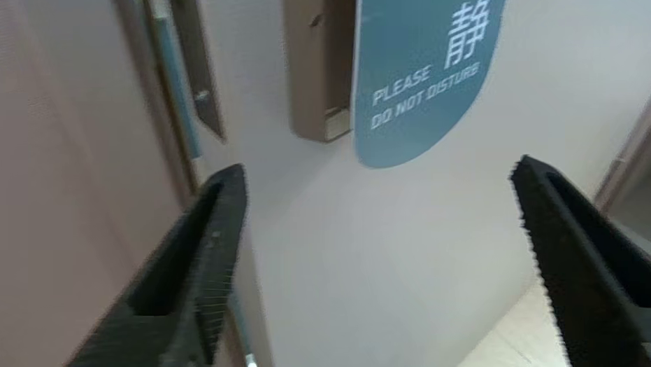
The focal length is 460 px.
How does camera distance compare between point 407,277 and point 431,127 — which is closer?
point 431,127

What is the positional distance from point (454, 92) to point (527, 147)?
335mm

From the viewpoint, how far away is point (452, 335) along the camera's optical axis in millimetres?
757

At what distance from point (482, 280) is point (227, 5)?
2.056 ft

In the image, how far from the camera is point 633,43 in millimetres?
589

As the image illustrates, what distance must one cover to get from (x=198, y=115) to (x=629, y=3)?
0.523 meters

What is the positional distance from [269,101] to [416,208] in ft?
0.699

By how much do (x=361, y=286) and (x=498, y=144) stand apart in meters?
0.200

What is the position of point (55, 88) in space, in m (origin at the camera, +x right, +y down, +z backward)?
(-0.125, -0.044, -0.215)

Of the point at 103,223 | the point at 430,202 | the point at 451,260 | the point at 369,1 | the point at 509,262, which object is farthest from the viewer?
the point at 509,262

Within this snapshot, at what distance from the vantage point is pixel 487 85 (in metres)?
0.370

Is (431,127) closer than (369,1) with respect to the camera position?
No

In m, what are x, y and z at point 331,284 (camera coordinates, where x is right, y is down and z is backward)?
(0.005, 0.082, -0.371)

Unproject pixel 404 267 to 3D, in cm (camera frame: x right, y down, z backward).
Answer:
(8.0, 8.5, -45.5)

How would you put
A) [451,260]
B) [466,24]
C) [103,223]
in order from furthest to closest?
[451,260]
[103,223]
[466,24]

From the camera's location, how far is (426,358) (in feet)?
2.372

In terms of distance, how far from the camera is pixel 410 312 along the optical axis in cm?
54.4

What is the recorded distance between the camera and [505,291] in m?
0.883

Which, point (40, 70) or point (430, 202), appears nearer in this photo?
point (40, 70)

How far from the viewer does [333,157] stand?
28.2cm

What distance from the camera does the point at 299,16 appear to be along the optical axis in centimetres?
19.4

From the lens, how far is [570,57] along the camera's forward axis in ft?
1.514

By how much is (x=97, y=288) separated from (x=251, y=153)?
0.148 meters
